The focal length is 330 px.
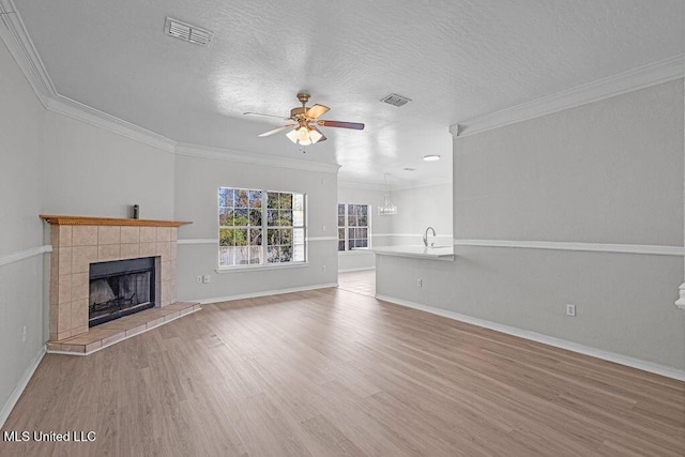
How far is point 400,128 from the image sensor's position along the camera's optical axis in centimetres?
459

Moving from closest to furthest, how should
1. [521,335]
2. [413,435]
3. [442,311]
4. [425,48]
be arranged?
1. [413,435]
2. [425,48]
3. [521,335]
4. [442,311]

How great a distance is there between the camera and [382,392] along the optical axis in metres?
2.55

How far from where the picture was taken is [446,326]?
13.8 feet

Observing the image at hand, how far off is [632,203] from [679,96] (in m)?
0.94

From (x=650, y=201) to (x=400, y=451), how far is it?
302cm

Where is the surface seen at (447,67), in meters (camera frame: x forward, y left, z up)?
(2.89, -0.93, 1.41)

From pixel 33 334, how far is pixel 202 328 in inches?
63.8

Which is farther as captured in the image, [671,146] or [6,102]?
[671,146]

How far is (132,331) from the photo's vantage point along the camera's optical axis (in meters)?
3.90

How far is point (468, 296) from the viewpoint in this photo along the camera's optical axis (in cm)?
441

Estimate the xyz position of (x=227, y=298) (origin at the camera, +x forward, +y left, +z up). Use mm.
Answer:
(5793, 2024, -1224)

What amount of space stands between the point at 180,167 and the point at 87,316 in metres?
2.60

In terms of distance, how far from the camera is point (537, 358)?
10.5 feet

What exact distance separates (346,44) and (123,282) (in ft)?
14.0

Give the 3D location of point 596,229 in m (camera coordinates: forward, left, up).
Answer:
(3.25, -2.51, -0.01)

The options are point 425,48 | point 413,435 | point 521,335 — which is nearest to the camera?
point 413,435

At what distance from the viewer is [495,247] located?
4109 mm

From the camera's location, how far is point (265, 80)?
3.09 m

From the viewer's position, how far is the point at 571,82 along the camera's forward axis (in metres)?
3.17

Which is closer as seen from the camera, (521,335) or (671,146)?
(671,146)

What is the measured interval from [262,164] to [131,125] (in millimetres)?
2258
